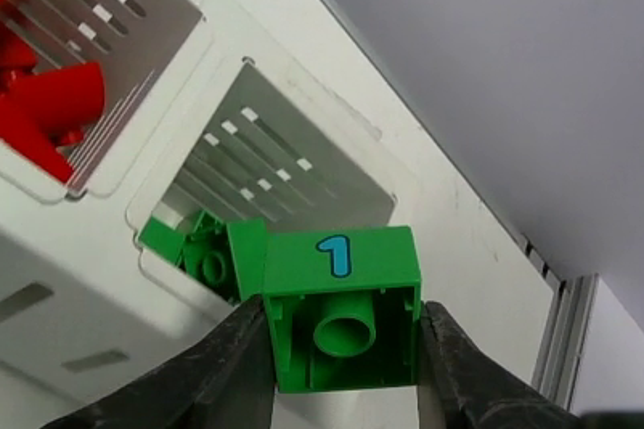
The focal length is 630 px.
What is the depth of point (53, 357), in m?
0.211
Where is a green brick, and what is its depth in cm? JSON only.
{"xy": [341, 288], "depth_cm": 13.2}
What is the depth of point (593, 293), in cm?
60.6
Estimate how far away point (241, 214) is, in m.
0.274
